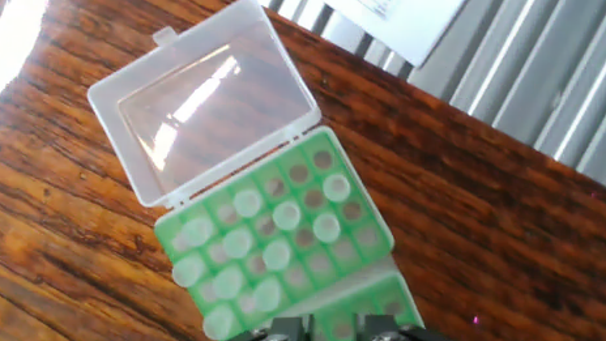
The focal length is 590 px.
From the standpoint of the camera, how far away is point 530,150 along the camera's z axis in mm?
476

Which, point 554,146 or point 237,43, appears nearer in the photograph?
point 237,43

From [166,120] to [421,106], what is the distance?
0.662 ft

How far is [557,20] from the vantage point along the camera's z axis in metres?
0.468

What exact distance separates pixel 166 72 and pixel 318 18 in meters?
0.141

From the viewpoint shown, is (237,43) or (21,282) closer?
(237,43)

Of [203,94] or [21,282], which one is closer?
[203,94]

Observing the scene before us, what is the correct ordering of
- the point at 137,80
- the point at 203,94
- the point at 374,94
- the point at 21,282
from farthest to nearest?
1. the point at 21,282
2. the point at 374,94
3. the point at 203,94
4. the point at 137,80

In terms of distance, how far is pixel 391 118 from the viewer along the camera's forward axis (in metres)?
0.483

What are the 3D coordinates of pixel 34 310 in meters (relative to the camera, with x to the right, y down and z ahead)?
(-0.225, 0.117, 0.518)

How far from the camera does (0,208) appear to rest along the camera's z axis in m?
0.514

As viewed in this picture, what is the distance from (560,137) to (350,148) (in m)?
0.174

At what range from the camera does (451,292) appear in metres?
0.489

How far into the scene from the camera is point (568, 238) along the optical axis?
0.478m

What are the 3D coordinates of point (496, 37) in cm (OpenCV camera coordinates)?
(15.9, -10.9, 47.3)

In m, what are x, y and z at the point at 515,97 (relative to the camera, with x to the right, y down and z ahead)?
(0.175, -0.060, 0.475)

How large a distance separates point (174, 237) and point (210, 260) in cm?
2.6

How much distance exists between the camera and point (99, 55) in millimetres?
498

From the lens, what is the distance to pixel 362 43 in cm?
48.0

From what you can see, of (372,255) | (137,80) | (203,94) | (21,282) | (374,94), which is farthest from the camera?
(21,282)

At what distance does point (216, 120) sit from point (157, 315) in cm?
17.6

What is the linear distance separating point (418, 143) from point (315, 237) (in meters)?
0.168

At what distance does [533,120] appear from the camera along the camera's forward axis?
475mm
